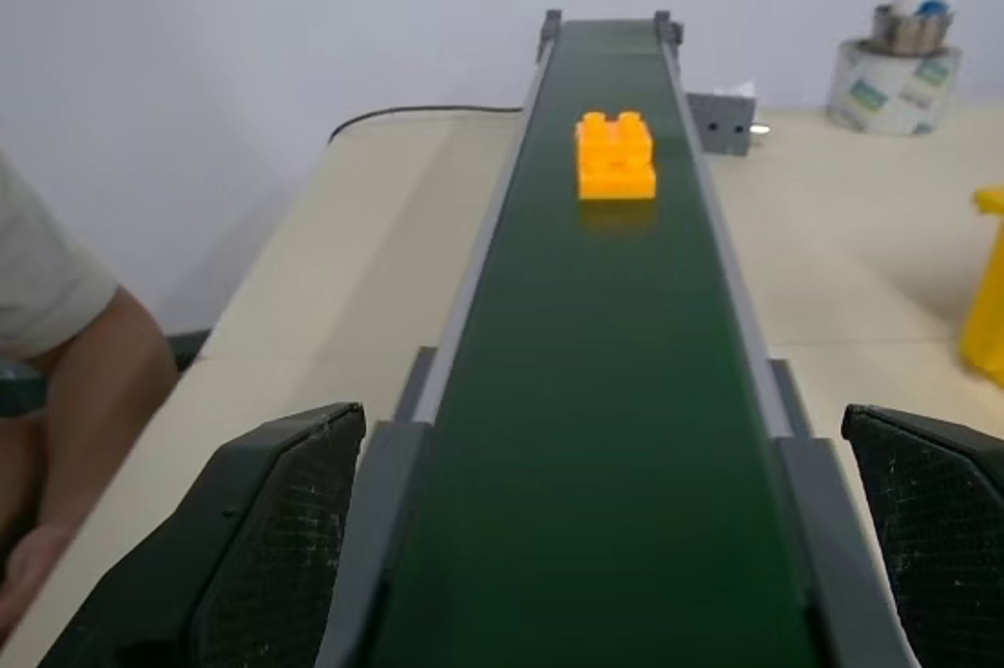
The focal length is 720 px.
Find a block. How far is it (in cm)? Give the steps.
Position in the image: (617, 154)
Endpoints: (575, 155), (653, 155)
Apparent span = 653 - 575 = 78 px
Physical span ≈ 3.1 cm
Depth = focal length × physical span / apparent span = 720 × 3.1 / 78 = 28.6 cm
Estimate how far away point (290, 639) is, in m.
0.074
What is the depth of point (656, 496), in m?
0.143
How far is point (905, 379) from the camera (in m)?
0.313
